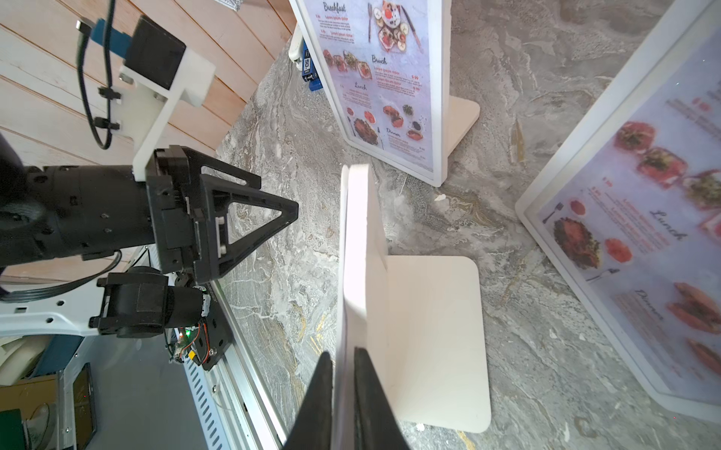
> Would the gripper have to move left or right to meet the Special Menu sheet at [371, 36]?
right
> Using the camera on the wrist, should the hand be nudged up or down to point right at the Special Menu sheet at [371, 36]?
up
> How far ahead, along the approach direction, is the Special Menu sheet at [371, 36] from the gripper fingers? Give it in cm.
18.8
